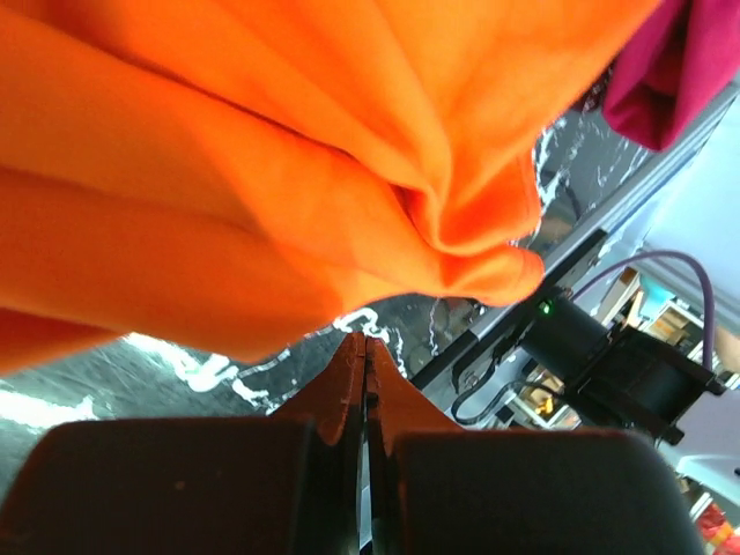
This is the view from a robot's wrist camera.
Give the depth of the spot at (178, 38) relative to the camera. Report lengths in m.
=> 0.075 metres
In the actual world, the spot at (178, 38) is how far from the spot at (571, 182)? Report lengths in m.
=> 0.263 metres
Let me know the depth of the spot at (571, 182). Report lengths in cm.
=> 28.4 centimetres
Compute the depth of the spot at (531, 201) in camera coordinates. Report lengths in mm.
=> 170 millimetres
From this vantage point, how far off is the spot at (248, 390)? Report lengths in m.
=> 0.180 metres
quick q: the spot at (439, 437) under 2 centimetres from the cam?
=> no
